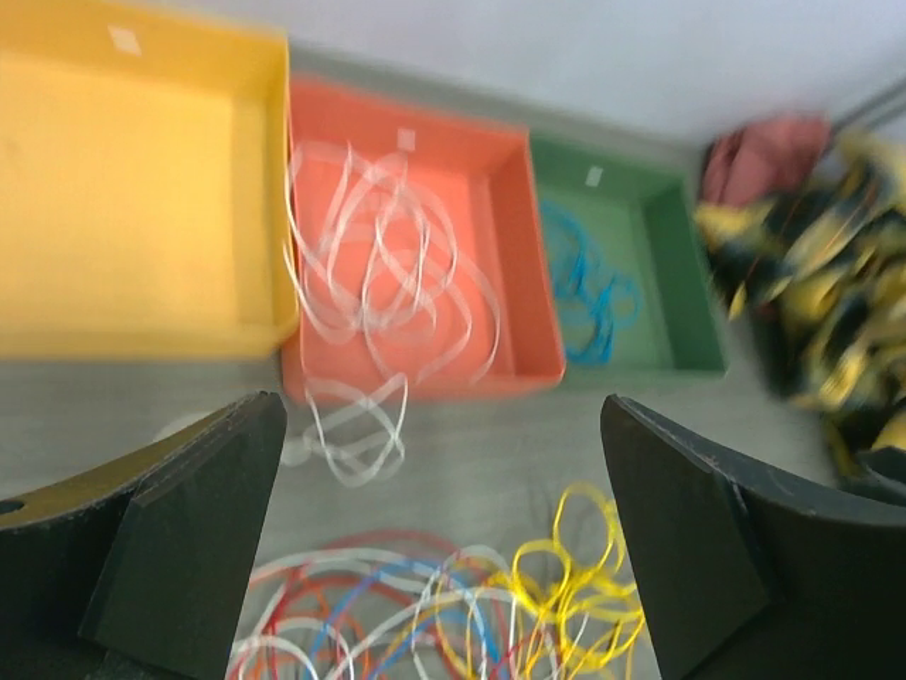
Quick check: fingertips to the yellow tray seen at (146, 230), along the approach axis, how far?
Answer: Something like 191 mm.
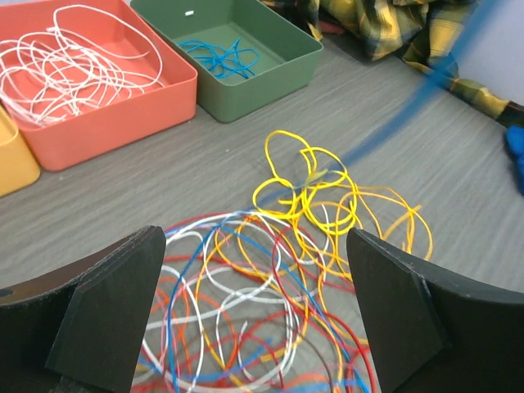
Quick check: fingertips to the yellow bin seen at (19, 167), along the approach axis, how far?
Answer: Something like 124 mm.
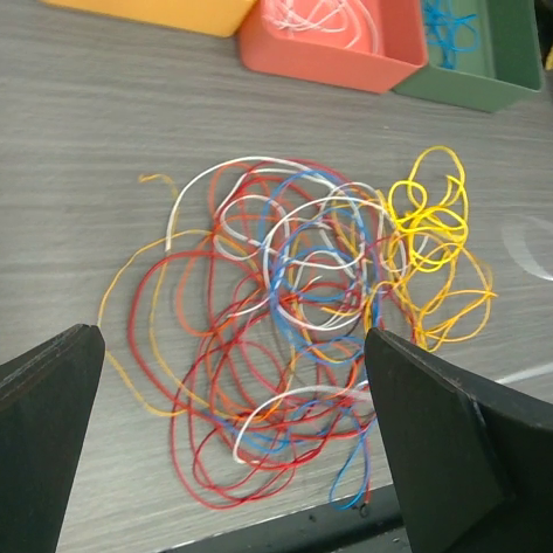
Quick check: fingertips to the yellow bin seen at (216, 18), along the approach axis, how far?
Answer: Something like 357 mm.
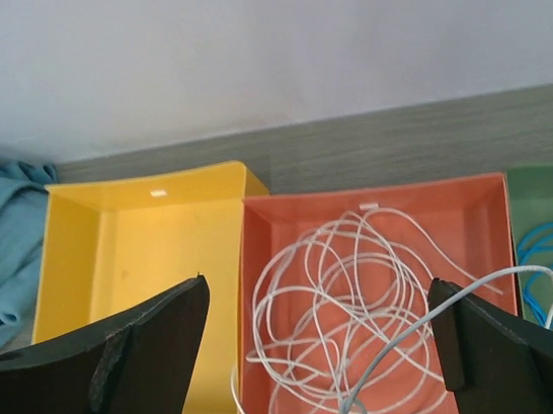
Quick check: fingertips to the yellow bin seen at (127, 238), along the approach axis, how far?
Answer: Something like 165 mm.
